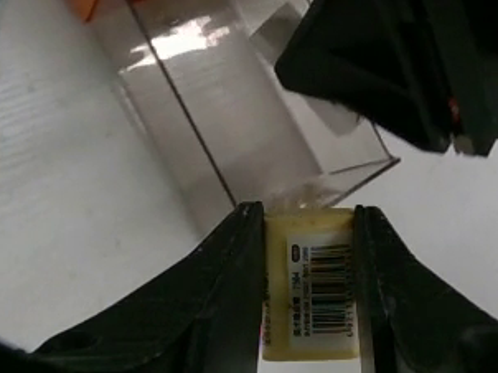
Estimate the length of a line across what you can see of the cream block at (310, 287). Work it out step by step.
Real span: about 3.3 cm
Edge pixels: (310, 208), (310, 360)
Apparent span = 360 - 208 = 152 px
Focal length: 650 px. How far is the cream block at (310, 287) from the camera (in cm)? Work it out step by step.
Distance = focal length * real span / apparent span = 650 * 3.3 / 152 = 14.1 cm
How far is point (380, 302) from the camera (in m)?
0.088
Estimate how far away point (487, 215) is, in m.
0.403
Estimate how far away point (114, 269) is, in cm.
29.3
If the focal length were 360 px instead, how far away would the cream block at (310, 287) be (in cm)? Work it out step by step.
Distance = focal length * real span / apparent span = 360 * 3.3 / 152 = 7.8 cm
